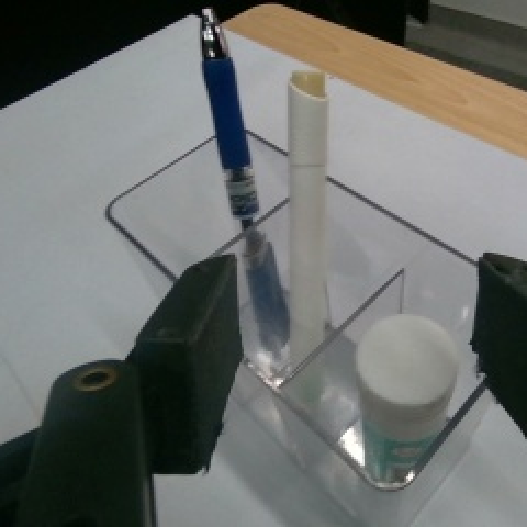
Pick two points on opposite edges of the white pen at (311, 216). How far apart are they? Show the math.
Real size ≈ 1.2 cm
Edges: (290, 216), (325, 216)
Apparent size = 325 - 290 = 35 px
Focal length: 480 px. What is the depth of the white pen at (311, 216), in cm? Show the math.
Distance = focal length · real size / apparent size = 480 · 1.2 / 35 = 16.5 cm
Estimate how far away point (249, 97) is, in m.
0.380
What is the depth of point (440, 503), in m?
0.187
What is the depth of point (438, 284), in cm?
15.0
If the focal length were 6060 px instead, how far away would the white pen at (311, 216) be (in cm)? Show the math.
Distance = focal length · real size / apparent size = 6060 · 1.2 / 35 = 207.8 cm
